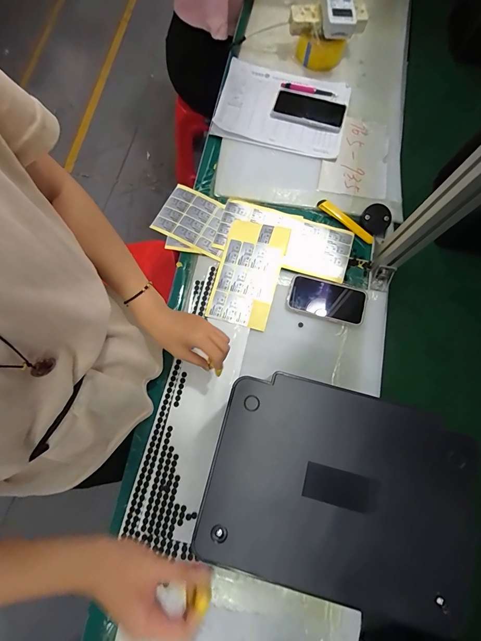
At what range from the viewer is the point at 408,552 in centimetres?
21.7

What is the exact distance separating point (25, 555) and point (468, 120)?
57.83 inches

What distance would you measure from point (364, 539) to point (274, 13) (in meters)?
1.099

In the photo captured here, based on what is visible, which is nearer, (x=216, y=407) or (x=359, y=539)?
(x=359, y=539)

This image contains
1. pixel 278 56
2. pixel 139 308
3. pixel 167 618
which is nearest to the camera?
pixel 167 618

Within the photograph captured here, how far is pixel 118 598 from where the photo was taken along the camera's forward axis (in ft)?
0.942

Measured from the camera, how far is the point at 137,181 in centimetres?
152.4

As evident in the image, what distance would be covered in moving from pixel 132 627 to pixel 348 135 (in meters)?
0.901

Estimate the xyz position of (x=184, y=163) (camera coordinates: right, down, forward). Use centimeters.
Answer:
(-22.5, -62.7, 125.8)

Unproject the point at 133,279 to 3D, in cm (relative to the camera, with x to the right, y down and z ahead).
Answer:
(-15.1, -5.8, 44.3)

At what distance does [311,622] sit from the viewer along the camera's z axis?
502 millimetres

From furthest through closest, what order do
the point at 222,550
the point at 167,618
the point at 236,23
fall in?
the point at 236,23
the point at 167,618
the point at 222,550

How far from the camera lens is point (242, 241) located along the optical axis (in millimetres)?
634

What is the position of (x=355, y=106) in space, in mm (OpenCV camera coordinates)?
(268, -499, 738)

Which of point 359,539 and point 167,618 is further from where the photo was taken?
point 167,618

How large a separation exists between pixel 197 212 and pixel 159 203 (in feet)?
3.181

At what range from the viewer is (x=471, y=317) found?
29.49 inches

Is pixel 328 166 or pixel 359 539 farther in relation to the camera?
pixel 328 166

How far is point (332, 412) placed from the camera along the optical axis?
0.242 meters

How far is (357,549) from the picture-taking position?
8.78 inches

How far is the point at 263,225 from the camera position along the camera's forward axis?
25.86 inches

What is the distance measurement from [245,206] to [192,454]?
50.6cm

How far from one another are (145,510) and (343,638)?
36.8cm
